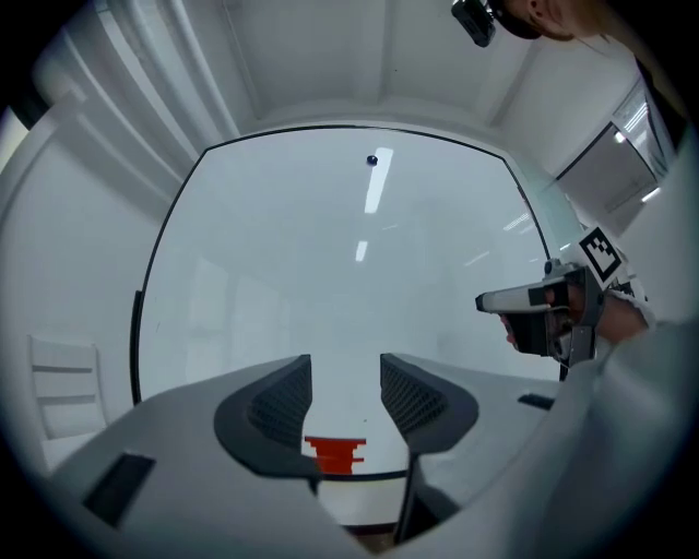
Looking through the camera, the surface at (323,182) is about 36.5 cm away.
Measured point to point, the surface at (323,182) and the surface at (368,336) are 35.3 cm apart.
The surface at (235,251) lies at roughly 31.5 cm from the camera.
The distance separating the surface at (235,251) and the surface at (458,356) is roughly 49.3 cm.
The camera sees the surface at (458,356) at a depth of 25.6 cm.
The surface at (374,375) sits 25.1 cm from the camera.
